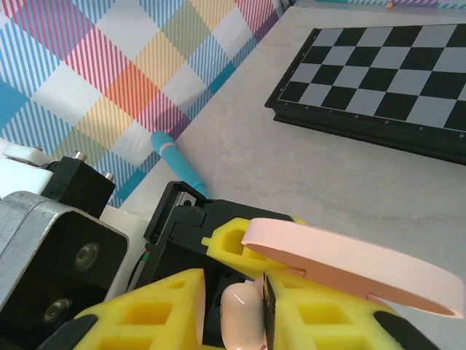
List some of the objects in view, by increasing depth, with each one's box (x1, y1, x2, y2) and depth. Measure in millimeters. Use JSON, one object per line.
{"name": "black gray chessboard", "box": [266, 24, 466, 165], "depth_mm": 376}
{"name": "colorful checkered cloth", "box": [0, 0, 283, 207], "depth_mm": 550}
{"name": "blue marker", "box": [151, 131, 210, 198], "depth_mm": 593}

